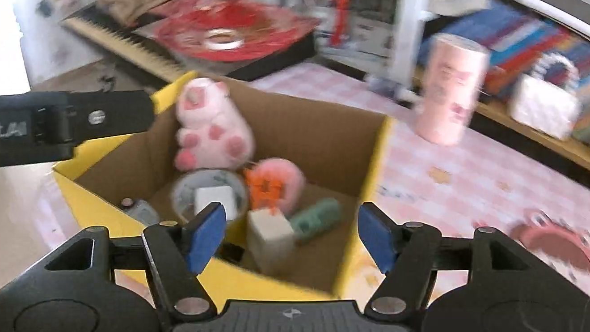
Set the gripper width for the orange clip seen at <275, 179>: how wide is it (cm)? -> 3 cm
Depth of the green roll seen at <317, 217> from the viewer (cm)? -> Roughly 35 cm.
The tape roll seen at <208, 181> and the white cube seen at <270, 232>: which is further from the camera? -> The tape roll is more distant.
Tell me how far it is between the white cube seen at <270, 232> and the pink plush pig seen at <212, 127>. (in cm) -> That's roughly 13 cm.
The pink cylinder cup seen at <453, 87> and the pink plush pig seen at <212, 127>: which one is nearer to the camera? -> The pink plush pig, it seems.
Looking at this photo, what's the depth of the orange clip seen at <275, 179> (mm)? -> It's roughly 311 mm from the lens.
